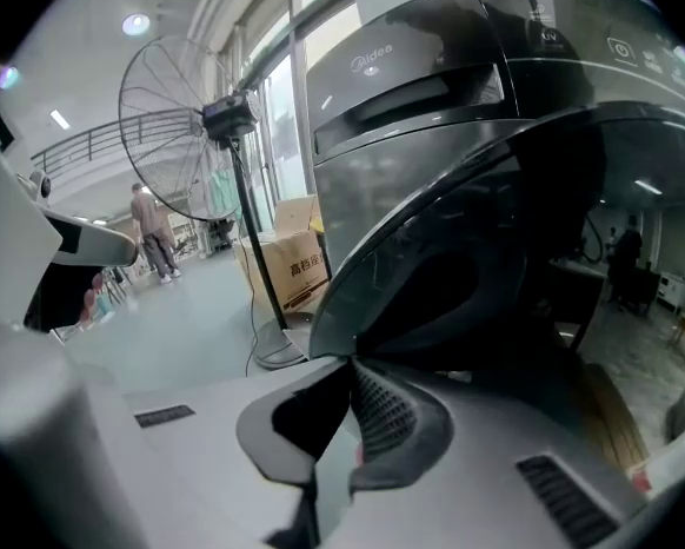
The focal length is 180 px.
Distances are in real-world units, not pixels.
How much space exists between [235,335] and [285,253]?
0.655 m

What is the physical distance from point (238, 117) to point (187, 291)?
7.820 ft

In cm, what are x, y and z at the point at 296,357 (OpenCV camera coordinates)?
(-22.6, 40.3, 81.3)

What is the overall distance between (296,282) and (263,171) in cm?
192.8

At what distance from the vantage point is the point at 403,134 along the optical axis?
0.360ft

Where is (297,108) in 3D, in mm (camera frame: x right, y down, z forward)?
(-481, -1677, 1382)

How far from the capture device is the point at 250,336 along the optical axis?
41.85 inches

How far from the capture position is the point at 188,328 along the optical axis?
48.48 inches

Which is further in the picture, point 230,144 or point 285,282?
point 285,282

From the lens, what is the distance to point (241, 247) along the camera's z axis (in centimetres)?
113.8

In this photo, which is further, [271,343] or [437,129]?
[271,343]

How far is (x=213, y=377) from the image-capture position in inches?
31.12

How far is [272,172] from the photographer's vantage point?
2078mm

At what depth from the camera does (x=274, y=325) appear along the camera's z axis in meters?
1.040

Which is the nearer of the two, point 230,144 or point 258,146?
point 230,144

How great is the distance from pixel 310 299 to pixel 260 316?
0.385 meters

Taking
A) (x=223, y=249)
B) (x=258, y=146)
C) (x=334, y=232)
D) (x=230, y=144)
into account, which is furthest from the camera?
(x=223, y=249)

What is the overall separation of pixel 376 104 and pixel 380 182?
2.73 inches

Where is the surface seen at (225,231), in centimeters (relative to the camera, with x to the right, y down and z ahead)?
(-260.4, -93.0, 350.5)

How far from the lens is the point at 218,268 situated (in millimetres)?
2551

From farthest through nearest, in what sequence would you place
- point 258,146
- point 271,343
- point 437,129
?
point 258,146 → point 271,343 → point 437,129

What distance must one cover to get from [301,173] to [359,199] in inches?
76.24

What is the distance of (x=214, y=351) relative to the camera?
97.1 cm
